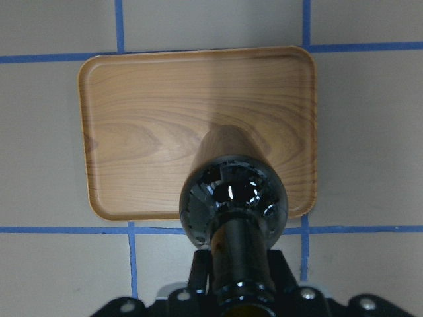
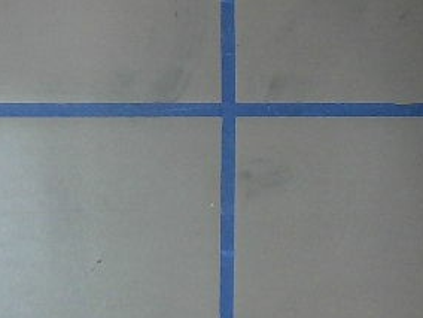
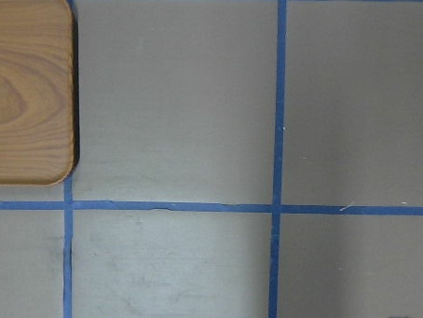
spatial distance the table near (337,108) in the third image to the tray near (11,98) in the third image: 0.370m
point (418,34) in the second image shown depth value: 0.480m
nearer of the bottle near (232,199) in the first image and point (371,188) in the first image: The bottle near (232,199) in the first image
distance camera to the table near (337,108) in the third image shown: 0.485m
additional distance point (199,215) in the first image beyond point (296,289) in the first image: 0.068m
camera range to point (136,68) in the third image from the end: 0.401m
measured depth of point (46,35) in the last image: 0.494m
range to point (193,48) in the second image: 0.481m
